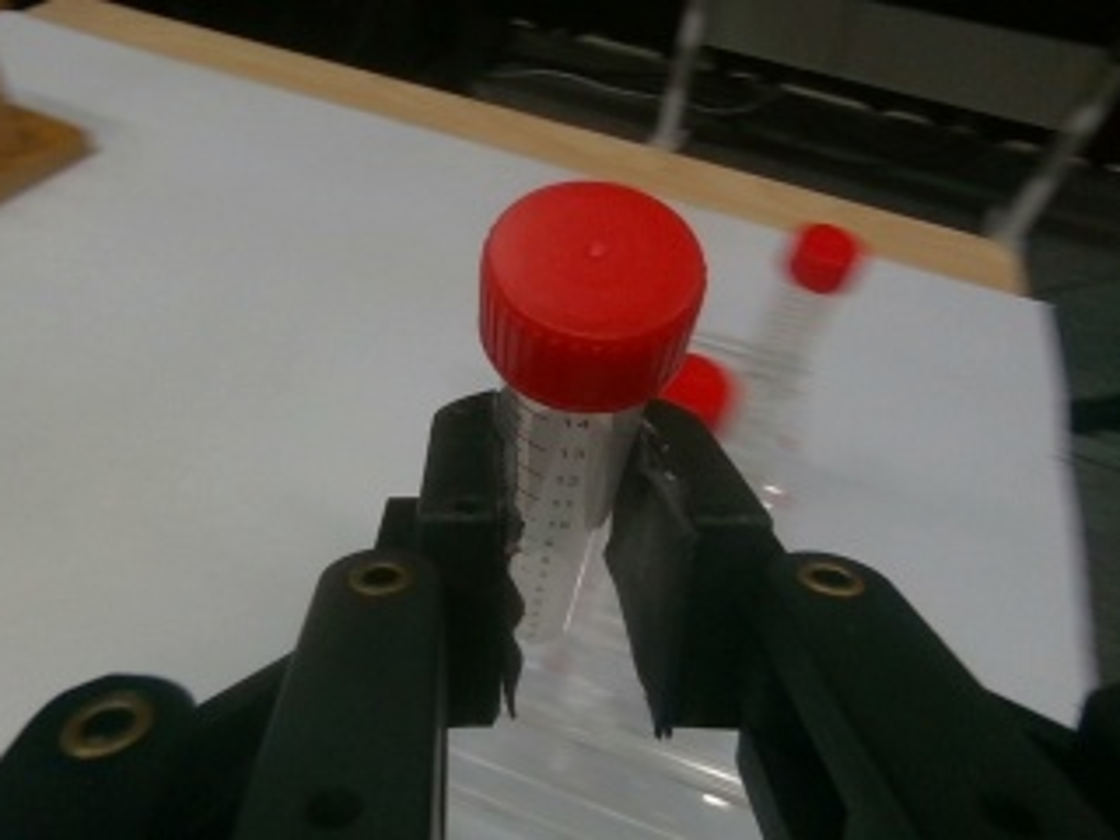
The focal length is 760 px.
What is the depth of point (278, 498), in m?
0.298
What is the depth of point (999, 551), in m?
0.302
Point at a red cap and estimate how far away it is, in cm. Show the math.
Pixel: (593, 253)
Edge pixels: (593, 183), (593, 411)
Size in pixels = 411 - 183 = 228 px
Real size ≈ 2.1 cm
Depth = focal length * real size / size in pixels = 760 * 2.1 / 228 = 7.0 cm
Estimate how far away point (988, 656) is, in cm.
27.0
